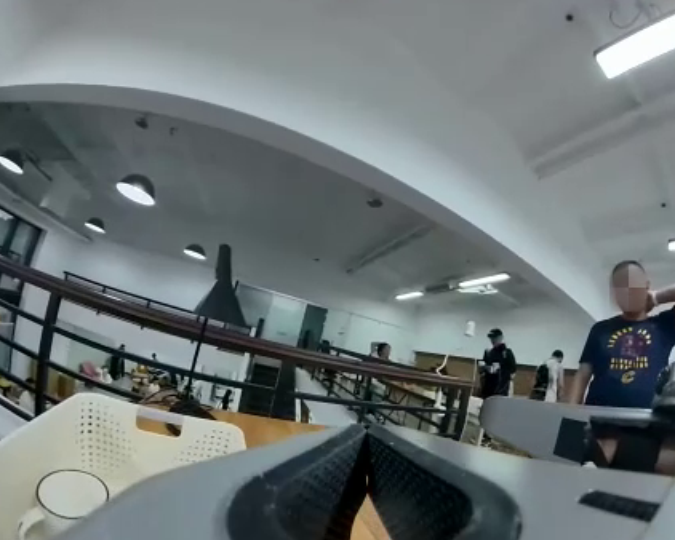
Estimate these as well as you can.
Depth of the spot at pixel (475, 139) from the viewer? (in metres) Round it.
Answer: 1.95 metres
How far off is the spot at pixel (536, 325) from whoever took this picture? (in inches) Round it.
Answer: 147 inches
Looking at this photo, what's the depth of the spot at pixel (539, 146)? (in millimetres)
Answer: 2025 millimetres
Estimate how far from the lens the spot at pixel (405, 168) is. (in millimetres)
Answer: 1543 millimetres
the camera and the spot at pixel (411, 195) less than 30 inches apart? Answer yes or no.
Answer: No
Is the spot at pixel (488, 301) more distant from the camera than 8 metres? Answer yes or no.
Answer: No
